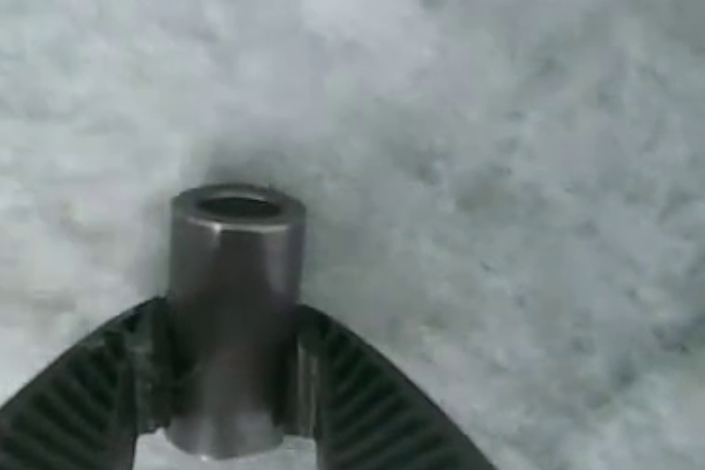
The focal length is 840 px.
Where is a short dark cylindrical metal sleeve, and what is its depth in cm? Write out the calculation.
Pixel: (237, 241)
Edge pixels: (227, 458), (240, 184)
Span in the image = sqrt((240 - 227)^2 + (458 - 184)^2) = 274 px
True span: about 3.8 cm
Distance from the camera = focal length * true span / span in the image = 840 * 3.8 / 274 = 11.6 cm
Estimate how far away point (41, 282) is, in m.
0.126
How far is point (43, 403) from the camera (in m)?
0.101
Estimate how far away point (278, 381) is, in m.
0.118
